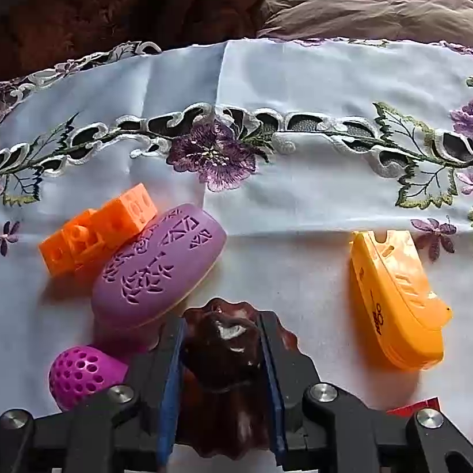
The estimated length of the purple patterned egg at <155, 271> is 7 cm.
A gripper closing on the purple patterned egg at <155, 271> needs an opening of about 4 cm.
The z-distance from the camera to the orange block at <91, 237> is 17 cm.
